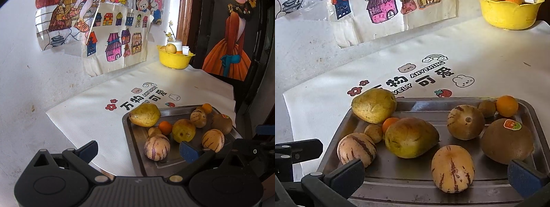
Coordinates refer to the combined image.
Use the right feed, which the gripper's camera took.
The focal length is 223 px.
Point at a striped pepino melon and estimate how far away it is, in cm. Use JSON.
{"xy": [453, 169], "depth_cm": 22.0}
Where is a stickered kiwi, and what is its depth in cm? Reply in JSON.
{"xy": [508, 141], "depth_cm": 24.6}
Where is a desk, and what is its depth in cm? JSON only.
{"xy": [523, 51], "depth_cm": 50.5}
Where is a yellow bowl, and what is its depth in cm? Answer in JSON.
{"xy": [511, 14], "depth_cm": 54.3}
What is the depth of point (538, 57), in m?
0.478
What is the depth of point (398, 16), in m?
0.537
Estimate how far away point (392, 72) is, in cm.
47.3
